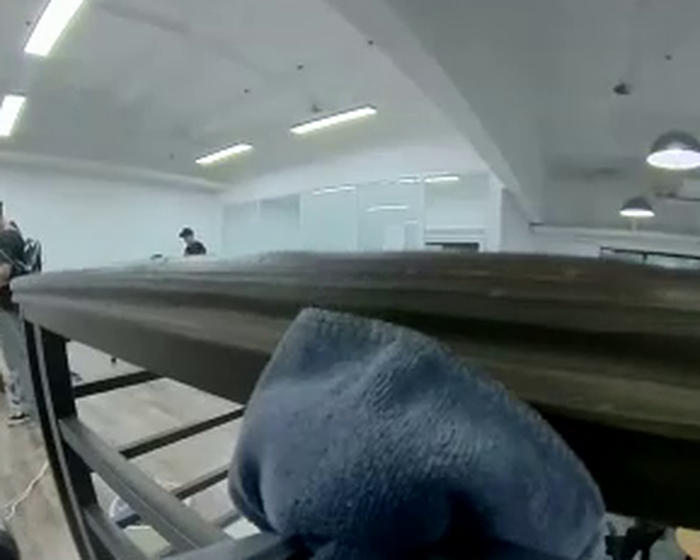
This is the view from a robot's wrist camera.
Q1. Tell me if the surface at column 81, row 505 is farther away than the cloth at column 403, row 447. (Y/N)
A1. Y

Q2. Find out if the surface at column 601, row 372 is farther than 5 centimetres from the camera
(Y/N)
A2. Y

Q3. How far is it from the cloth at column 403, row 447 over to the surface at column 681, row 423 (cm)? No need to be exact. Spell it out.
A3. Nine centimetres

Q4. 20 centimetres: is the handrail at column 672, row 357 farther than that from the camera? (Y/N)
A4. N

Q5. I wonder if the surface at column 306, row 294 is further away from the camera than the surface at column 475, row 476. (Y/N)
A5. Y

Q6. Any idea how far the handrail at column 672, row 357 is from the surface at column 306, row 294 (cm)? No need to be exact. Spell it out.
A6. Fourteen centimetres

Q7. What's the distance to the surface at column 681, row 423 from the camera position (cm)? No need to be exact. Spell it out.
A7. Eight centimetres

